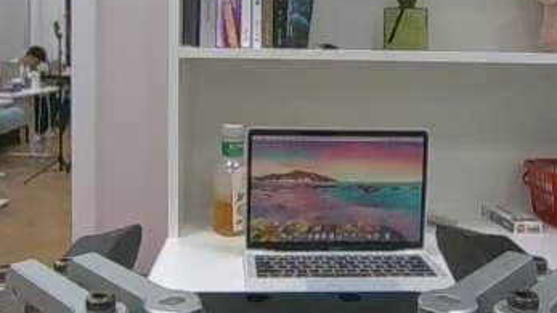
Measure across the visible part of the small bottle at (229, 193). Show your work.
Actual size ~ 20.3 cm
Edges: (229, 124), (229, 235)
Size in the image = 235 - 124 = 111 px
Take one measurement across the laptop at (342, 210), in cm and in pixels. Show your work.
Actual size ~ 29.2 cm
Edges: (250, 209), (425, 211)
Size in the image = sqrt((425 - 250)**2 + (211 - 209)**2) = 175 px
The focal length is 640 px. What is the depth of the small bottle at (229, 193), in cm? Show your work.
Distance = focal length * actual size / size in the image = 640 * 20.3 / 111 = 117.0 cm
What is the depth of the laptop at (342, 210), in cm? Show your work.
Distance = focal length * actual size / size in the image = 640 * 29.2 / 175 = 106.8 cm
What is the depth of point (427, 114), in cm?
137.6
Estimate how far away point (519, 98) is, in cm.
137.3
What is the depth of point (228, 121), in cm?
137.4
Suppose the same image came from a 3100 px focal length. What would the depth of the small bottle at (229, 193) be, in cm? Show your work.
Distance = focal length * actual size / size in the image = 3100 * 20.3 / 111 = 566.9 cm
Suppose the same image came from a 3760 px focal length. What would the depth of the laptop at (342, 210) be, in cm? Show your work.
Distance = focal length * actual size / size in the image = 3760 * 29.2 / 175 = 627.4 cm
